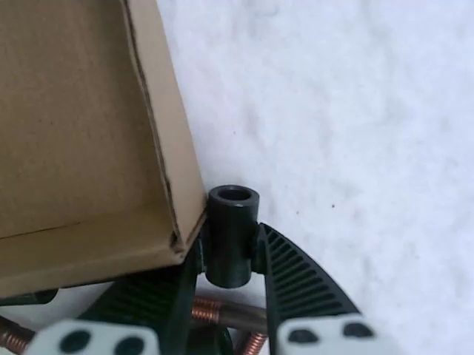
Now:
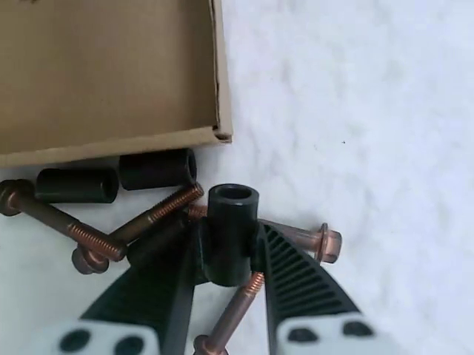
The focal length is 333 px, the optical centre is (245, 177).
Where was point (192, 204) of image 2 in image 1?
hidden
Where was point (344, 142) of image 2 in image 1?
[333, 206]
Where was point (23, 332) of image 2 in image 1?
out of view
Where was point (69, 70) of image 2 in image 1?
out of view
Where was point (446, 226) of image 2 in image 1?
[461, 291]
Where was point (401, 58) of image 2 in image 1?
[405, 96]
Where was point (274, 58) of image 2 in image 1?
[234, 105]
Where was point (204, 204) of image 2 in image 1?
hidden
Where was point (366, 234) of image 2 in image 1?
[366, 305]
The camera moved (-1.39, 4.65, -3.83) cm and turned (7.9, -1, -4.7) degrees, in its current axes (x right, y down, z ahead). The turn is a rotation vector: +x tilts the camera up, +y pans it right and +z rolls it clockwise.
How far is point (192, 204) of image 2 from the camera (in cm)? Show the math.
In image 1: hidden, so can't triangulate
Estimated depth ≈ 16.5 cm
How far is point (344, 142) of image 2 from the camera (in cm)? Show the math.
In image 1: (333, 206)
Lens distortion: small
With the camera's turn undone = (333, 206) rotated by (-7.9, 1, 4.7) degrees = (337, 261)
Parallax in y = 261 - 142 = 119 px
Pixels from centre = 261 - 177 = 84 px
Depth = (focal length × move down - pixels from centre × move ahead) / parallax = (333 × 4.65 - 84 × (-3.83)) / 119 = (1548.45 - (-321.72)) / 119 = 1870.17 / 119 = 15.7 cm
